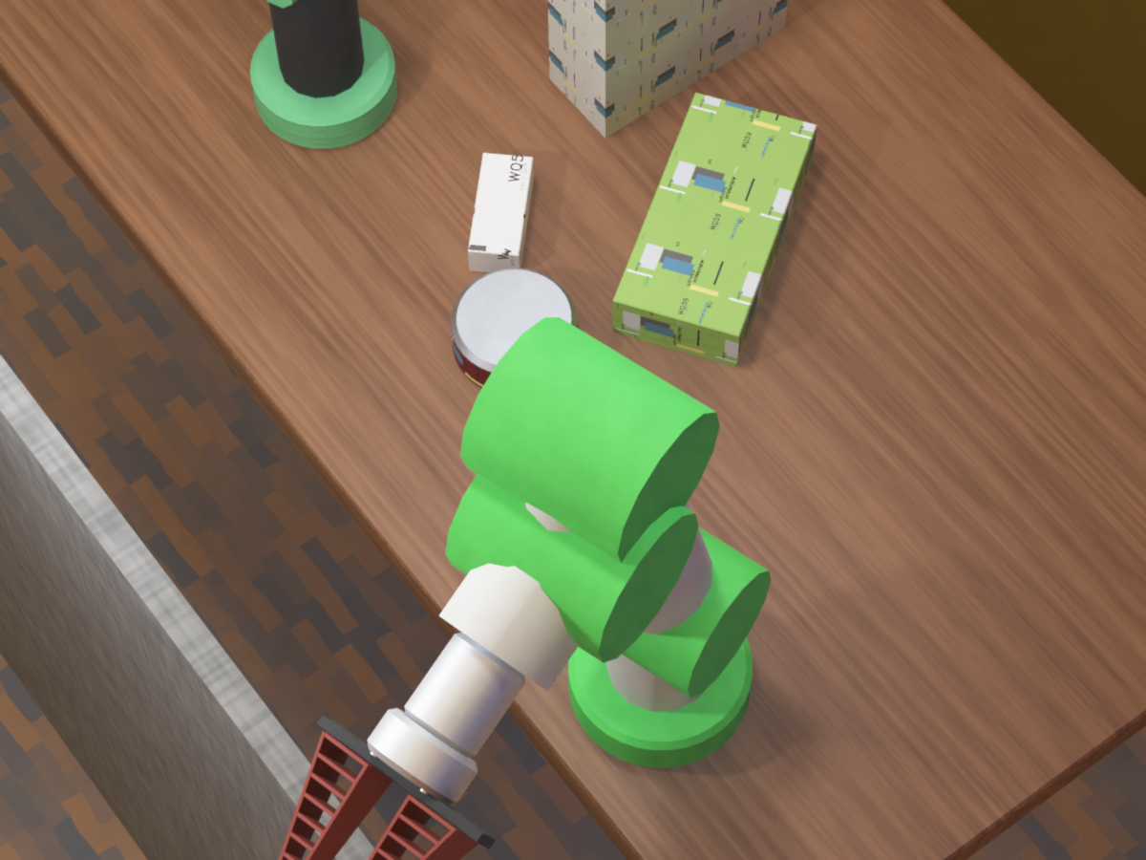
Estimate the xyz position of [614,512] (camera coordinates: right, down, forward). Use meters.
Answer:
(0.020, 0.039, 1.339)

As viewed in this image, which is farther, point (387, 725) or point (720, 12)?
point (720, 12)

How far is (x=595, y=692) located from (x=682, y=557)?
32.3 cm

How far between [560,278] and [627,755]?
1.196ft

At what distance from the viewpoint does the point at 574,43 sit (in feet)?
6.366

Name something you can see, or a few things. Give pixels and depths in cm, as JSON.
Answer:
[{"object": "box", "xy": [500, 212], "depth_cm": 192.8}]

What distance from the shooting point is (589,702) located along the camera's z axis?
1732 millimetres

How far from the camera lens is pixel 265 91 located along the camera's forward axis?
197.0 cm

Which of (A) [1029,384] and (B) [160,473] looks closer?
(A) [1029,384]

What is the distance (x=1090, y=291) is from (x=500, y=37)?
463 mm

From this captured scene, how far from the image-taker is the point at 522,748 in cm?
247.2

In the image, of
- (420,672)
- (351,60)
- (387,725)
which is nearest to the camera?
(387,725)

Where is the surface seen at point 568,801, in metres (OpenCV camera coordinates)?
(-0.004, 0.324, 2.447)

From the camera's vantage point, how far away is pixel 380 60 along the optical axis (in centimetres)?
198.2

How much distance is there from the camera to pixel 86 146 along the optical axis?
1.990 metres

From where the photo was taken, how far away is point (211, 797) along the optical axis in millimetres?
1825

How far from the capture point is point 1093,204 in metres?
1.957

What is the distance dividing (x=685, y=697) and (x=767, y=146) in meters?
0.424
